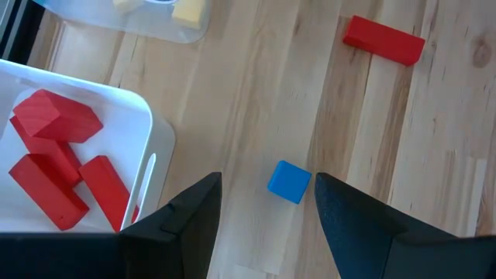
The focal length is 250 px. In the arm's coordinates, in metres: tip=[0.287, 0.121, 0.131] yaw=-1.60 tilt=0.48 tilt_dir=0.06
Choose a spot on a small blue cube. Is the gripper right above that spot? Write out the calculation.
Small blue cube: at (290, 179)
Where the gripper would land: (267, 178)
Offset right in the image ≈ 0.020 m
Offset up in the image ≈ 0.000 m
Image right, in the arm's axes = (cos(yaw), sin(yaw)) = (cos(-1.60), sin(-1.60)) = (-0.029, -1.000)
Image up, in the arm's axes = (-sin(yaw), cos(yaw)) = (1.000, -0.029)
Move = offset right × image right + offset up × image up = 0.020 × (-0.029, -1.000) + 0.000 × (1.000, -0.029) = (-0.001, -0.020) m
Goal = tip + move = (0.287, 0.121) + (-0.001, -0.020) = (0.286, 0.101) m
Length of the move = √((-0.001)² + (-0.020)²) = 0.02002 m
Lined up (within 0.02 m)? 0.02002 ≥ 0.02, so no
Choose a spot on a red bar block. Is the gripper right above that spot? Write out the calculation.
Red bar block: at (98, 173)
Where the gripper would land: (267, 178)
Offset right in the image ≈ -0.164 m
Offset up in the image ≈ 0.005 m
Image right, in the arm's axes = (cos(yaw), sin(yaw)) = (cos(-1.60), sin(-1.60)) = (-0.029, -1.000)
Image up, in the arm's axes = (-sin(yaw), cos(yaw)) = (1.000, -0.029)
Move = offset right × image right + offset up × image up = -0.164 × (-0.029, -1.000) + 0.005 × (1.000, -0.029) = (0.010, 0.164) m
Goal = tip + move = (0.287, 0.121) + (0.010, 0.164) = (0.297, 0.285) m
Length of the move = √(0.010² + 0.164²) = 0.164 m
Lined up (within 0.02 m)? 0.164 ≥ 0.02, so no
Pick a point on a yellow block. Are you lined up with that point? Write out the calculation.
Yellow block: at (188, 12)
Where the gripper would land: (267, 178)
Offset right in the image ≈ -0.079 m
Offset up in the image ≈ 0.170 m
Image right, in the arm's axes = (cos(yaw), sin(yaw)) = (cos(-1.60), sin(-1.60)) = (-0.029, -1.000)
Image up, in the arm's axes = (-sin(yaw), cos(yaw)) = (1.000, -0.029)
Move = offset right × image right + offset up × image up = -0.079 × (-0.029, -1.000) + 0.170 × (1.000, -0.029) = (0.172, 0.074) m
Goal = tip + move = (0.287, 0.121) + (0.172, 0.074) = (0.459, 0.195) m
Length of the move = √(0.172² + 0.074²) = 0.187 m
Lined up (within 0.02 m)? 0.187 ≥ 0.02, so no
